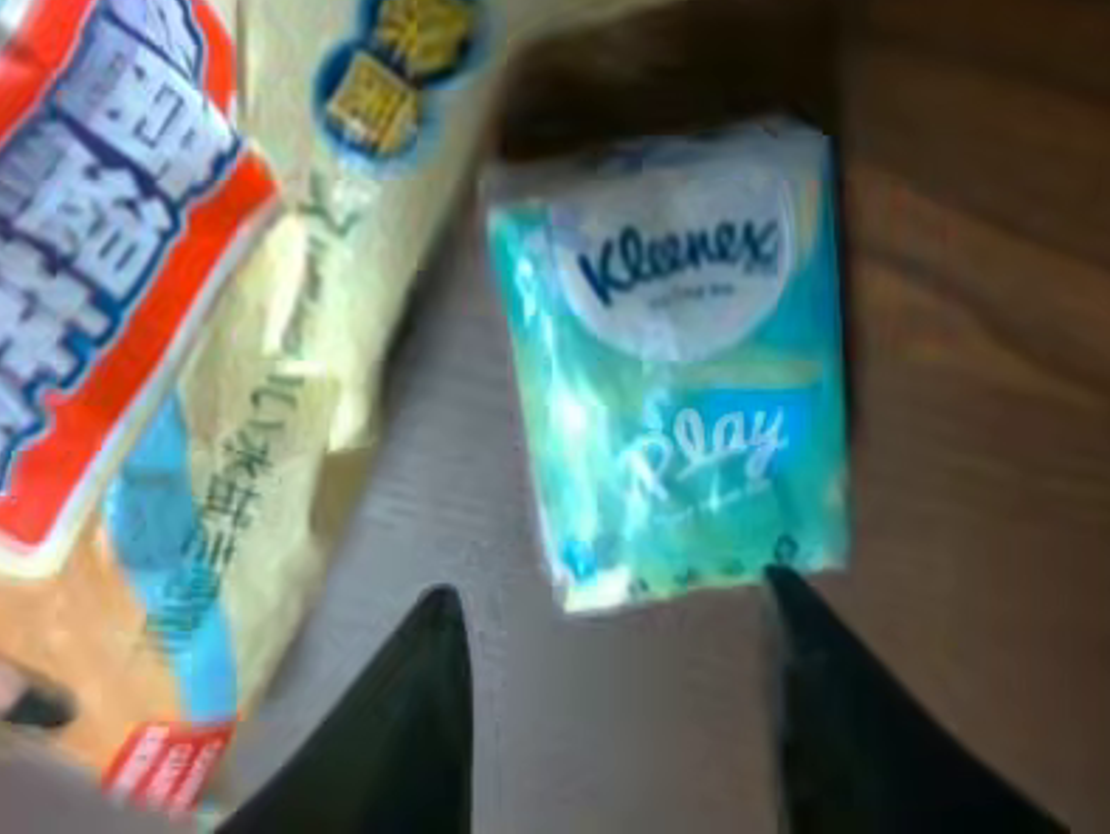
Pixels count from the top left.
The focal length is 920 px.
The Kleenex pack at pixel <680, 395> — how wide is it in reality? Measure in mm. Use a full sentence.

A grasp on the Kleenex pack at pixel <680, 395> requires a jaw opening of about 51 millimeters.

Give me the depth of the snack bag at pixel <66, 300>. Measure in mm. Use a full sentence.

From the lens, the snack bag at pixel <66, 300> is about 119 millimeters away.

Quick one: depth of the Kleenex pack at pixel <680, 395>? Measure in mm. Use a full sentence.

The depth of the Kleenex pack at pixel <680, 395> is 139 millimeters.

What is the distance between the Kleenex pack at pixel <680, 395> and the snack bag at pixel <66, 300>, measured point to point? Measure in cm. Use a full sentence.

The segment joining the Kleenex pack at pixel <680, 395> and the snack bag at pixel <66, 300> has a length of 8.6 centimeters.

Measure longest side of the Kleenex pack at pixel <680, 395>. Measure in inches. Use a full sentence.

Tip to tip, the Kleenex pack at pixel <680, 395> measures about 2.9 inches.

